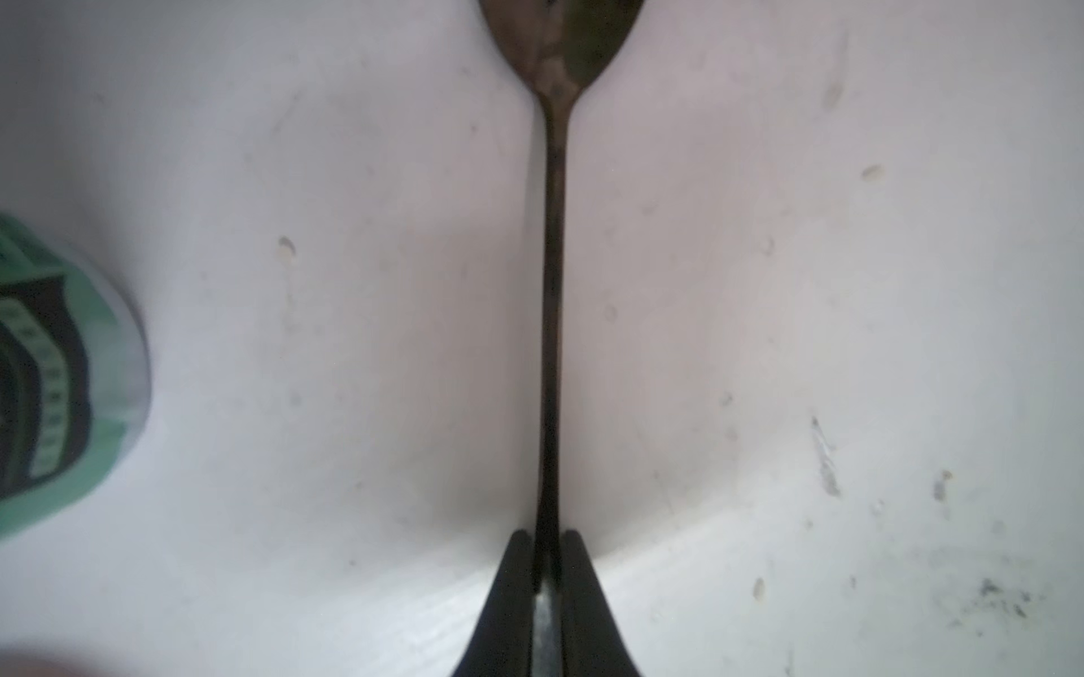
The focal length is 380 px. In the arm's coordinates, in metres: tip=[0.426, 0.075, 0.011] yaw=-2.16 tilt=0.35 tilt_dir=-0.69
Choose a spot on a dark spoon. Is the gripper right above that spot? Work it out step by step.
Dark spoon: at (551, 293)
Going straight down, the gripper lands at: (546, 551)
Gap right in the picture ≈ 0.002 m
Gap up in the picture ≈ 0.060 m
Picture right, in the arm's axes = (cos(yaw), sin(yaw)) = (cos(-2.16), sin(-2.16)) = (-0.556, -0.831)
Picture up, in the arm's axes = (-sin(yaw), cos(yaw)) = (0.831, -0.556)
Move = gap right · picture right + gap up · picture up = 0.002 · (-0.556, -0.831) + 0.060 · (0.831, -0.556) = (0.049, -0.035) m
Goal = tip + move = (0.426, 0.075) + (0.049, -0.035) = (0.475, 0.040) m
Distance to move = √(0.049² + (-0.035)²) = 0.060 m
Lined up (within 0.02 m)? 0.060 ≥ 0.02, so no
